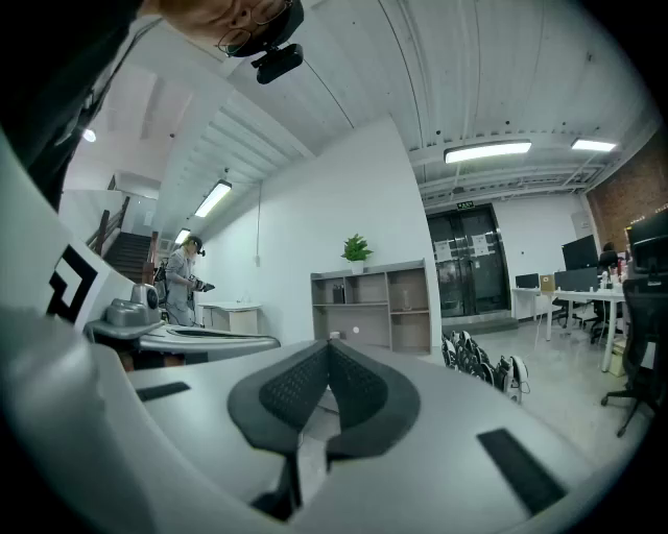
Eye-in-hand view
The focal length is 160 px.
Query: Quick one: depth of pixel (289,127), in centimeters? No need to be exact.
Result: ~129 cm
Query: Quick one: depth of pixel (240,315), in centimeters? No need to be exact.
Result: ~143 cm
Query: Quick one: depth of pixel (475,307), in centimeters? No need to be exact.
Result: ~267 cm
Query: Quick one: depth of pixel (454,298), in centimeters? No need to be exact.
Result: ~293 cm
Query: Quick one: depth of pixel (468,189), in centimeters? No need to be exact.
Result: ~249 cm
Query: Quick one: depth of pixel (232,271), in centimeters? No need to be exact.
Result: ~235 cm
